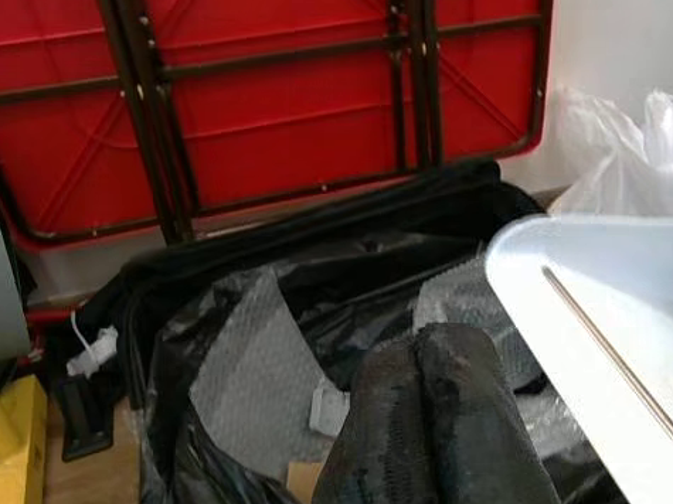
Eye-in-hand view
Q: Tell me the distance from the viewpoint to point 284,346.
(a) 46 inches
(b) 67 inches
(c) 22 inches
(d) 32 inches
A: (c) 22 inches
Q: Quick one: depth of point 2,268?
(a) 58 inches
(b) 28 inches
A: (b) 28 inches
Q: From the camera, how far is point 160,6?
(a) 30 inches
(b) 15 inches
A: (a) 30 inches
Q: At what distance from the camera does point 116,9 appear?
(a) 6 inches
(b) 13 inches
(c) 3 inches
(d) 28 inches
A: (d) 28 inches
Q: whether point 468,196 is farther from the viewer than point 230,449
(a) No
(b) Yes
A: (b) Yes
Q: Determine whether point 129,264 is located at a distance greater than 52 inches from the camera.
(a) Yes
(b) No
A: (b) No
